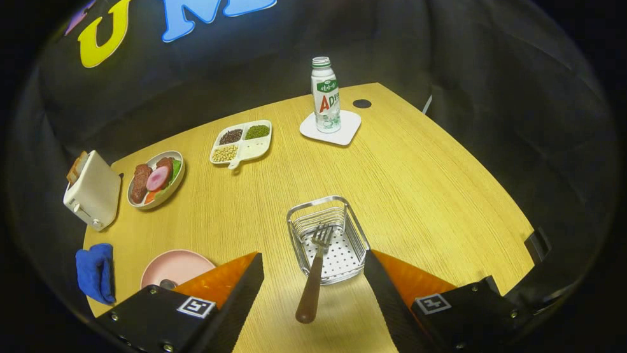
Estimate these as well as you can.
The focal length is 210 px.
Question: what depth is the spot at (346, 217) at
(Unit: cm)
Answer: The spot at (346, 217) has a depth from the camera of 26.9 cm.

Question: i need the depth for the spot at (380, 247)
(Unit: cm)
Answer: The z-distance from the camera to the spot at (380, 247) is 27.5 cm.

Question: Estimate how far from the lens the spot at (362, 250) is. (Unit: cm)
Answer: The distance between the lens and the spot at (362, 250) is 25.0 cm.

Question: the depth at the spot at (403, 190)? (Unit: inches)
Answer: The spot at (403, 190) lies at roughly 13.4 in from the camera.

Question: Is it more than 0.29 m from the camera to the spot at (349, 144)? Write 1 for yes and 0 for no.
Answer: 1

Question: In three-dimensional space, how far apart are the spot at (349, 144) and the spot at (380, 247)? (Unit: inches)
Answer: The estimated distance from the spot at (380, 247) to the spot at (349, 144) is 10.6 in.

